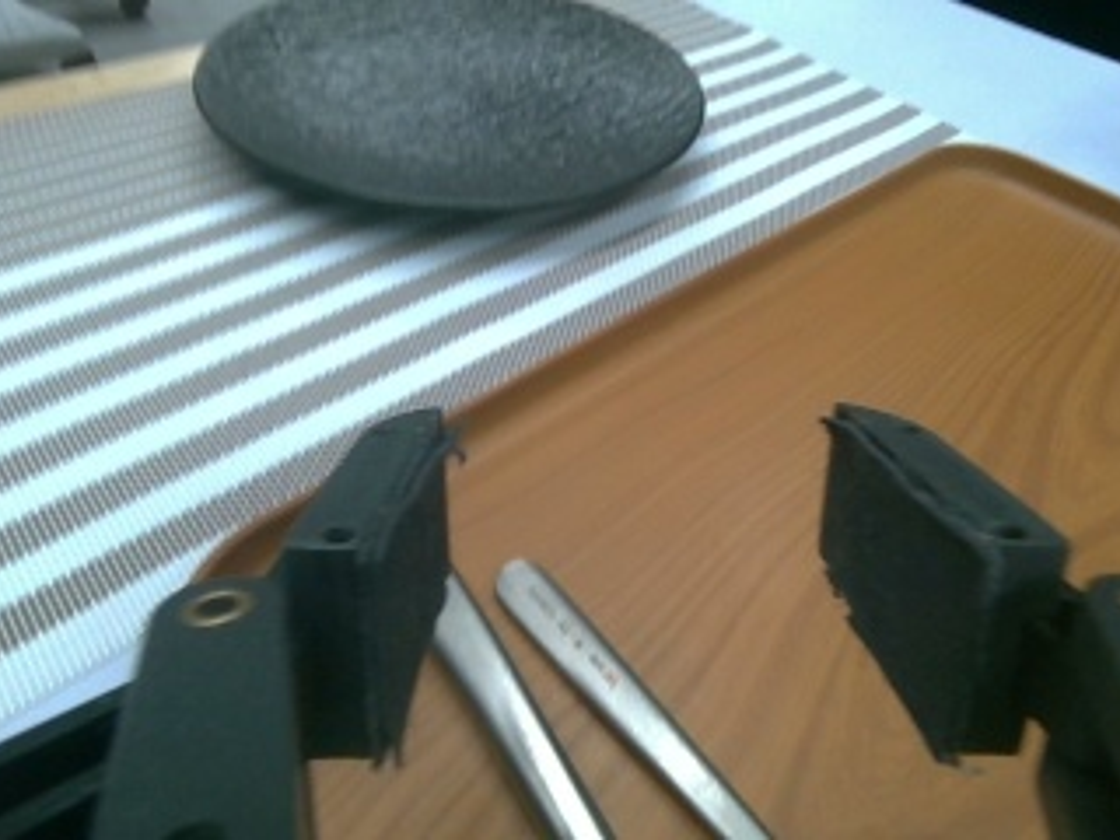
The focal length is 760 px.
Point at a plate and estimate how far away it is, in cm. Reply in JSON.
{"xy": [421, 103], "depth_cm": 32.2}
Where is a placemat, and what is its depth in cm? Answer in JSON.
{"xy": [124, 330], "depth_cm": 22.9}
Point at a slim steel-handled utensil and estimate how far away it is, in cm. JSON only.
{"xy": [551, 621], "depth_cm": 17.2}
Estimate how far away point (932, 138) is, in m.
0.37
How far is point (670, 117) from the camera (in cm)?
31.2
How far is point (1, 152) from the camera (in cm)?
29.1
